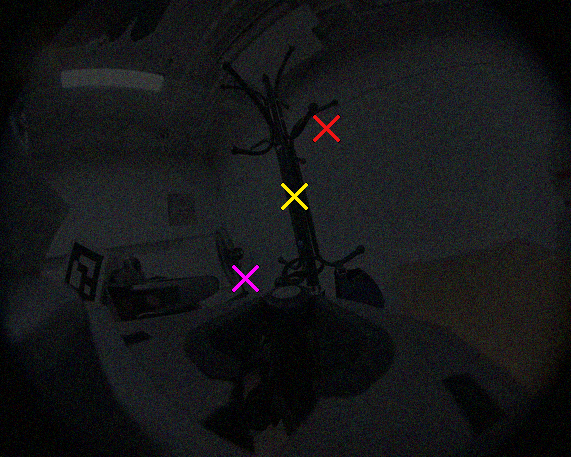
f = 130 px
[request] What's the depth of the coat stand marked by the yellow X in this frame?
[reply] around 12.7 inches
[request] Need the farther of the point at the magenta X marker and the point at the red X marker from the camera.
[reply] the point at the magenta X marker
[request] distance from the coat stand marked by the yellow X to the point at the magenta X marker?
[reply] around 81.6 inches
